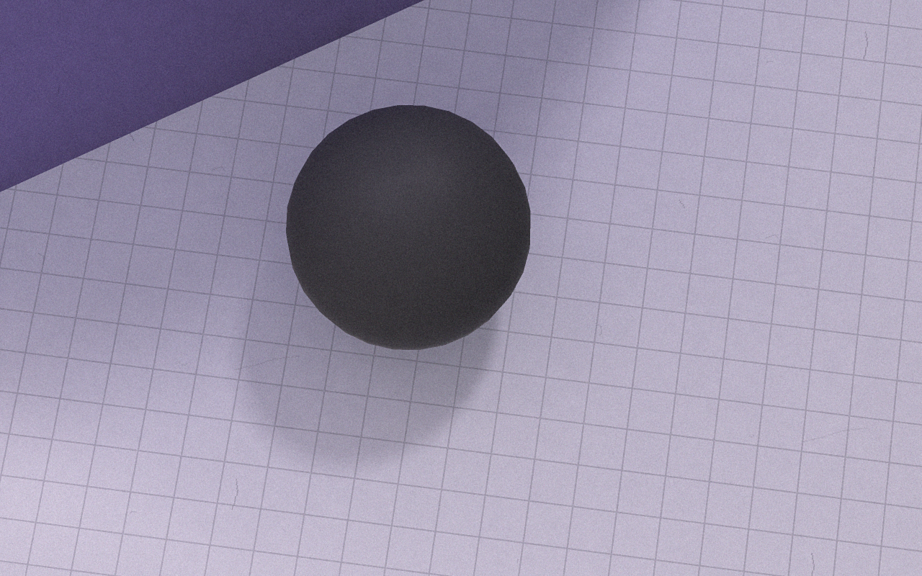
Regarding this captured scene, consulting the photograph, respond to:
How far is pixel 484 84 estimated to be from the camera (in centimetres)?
92.5

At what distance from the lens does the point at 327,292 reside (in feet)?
2.803

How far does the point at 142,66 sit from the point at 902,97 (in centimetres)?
21.8

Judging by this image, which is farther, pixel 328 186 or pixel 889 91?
pixel 889 91

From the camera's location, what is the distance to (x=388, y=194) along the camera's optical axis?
2.758ft

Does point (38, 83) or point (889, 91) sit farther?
point (889, 91)

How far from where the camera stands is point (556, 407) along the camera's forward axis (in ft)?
2.915

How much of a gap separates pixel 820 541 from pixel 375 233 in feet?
0.492

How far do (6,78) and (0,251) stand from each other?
0.069 meters

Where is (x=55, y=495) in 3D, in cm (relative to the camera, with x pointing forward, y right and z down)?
(88.1, -11.1, 5.7)

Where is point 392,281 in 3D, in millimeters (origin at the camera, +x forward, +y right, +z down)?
(843, -18, -2)

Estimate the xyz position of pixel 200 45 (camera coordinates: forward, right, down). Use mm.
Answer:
(893, -73, -68)

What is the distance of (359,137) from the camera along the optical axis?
0.853m

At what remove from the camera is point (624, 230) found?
908mm

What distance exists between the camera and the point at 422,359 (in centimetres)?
89.4

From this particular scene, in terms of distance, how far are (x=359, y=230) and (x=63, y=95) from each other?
0.323 ft

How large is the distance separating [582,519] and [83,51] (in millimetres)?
186

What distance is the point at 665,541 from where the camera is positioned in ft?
2.868

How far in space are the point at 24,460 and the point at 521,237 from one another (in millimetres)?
152

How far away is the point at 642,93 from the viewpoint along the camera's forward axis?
923 mm
